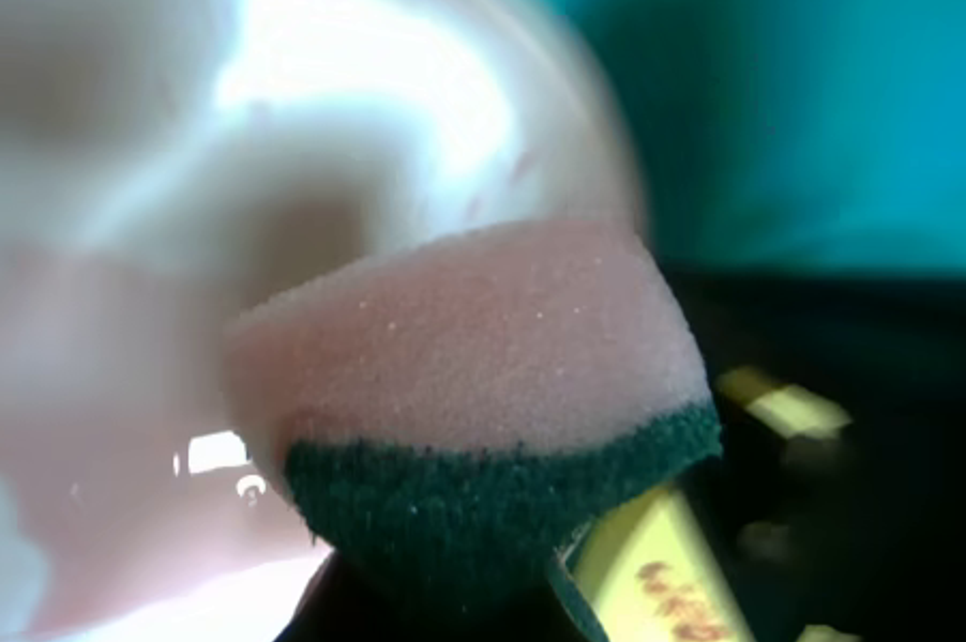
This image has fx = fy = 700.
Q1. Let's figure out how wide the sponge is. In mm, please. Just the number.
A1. 47

